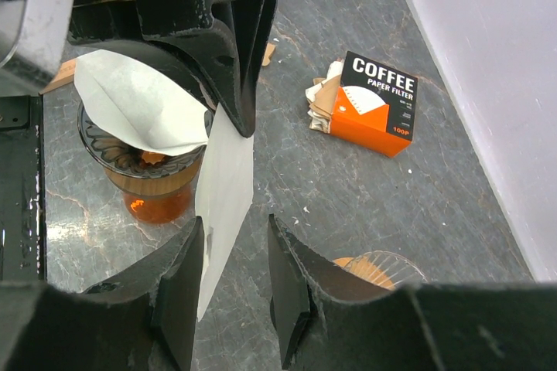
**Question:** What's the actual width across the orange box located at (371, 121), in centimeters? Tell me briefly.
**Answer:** About 12.8 cm.

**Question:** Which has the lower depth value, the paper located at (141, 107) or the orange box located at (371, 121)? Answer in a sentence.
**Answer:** The closer one is the paper.

